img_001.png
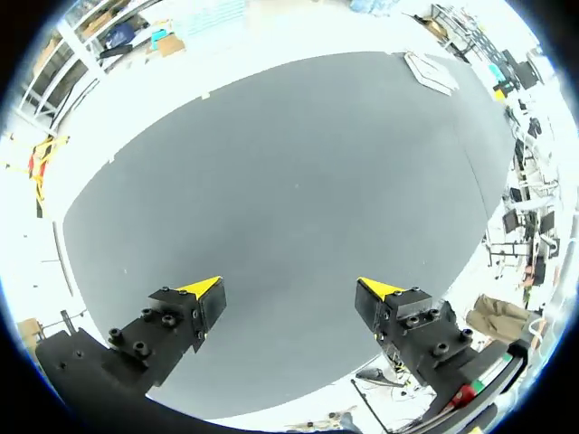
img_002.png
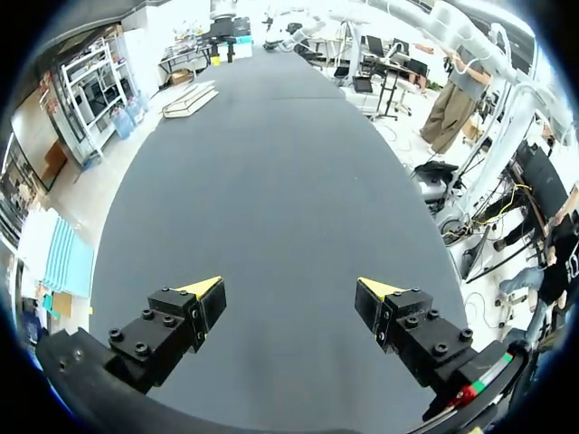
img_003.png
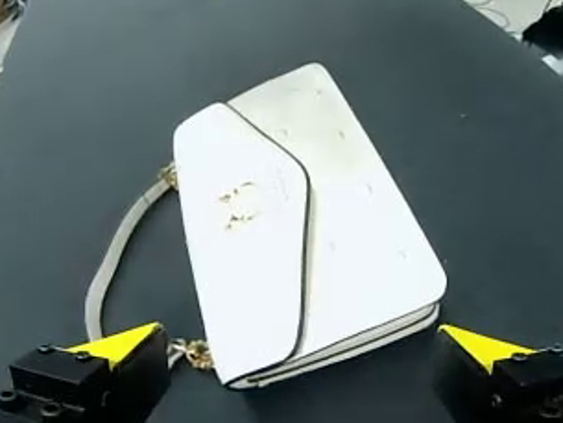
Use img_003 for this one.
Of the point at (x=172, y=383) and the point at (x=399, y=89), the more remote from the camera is the point at (x=399, y=89).
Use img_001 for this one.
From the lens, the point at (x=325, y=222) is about 12.8 in away.
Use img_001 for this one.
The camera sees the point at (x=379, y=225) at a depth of 13.1 in.
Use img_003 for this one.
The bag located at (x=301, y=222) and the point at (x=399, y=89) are 7.4 in apart.
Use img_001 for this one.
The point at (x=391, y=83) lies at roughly 15.0 in from the camera.
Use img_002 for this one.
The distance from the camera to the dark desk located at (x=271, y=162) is 14.6 in.
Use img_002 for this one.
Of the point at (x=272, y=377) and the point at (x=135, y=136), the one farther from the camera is the point at (x=135, y=136).
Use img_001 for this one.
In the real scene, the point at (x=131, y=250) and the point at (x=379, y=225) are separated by 19.4 in, point to point.
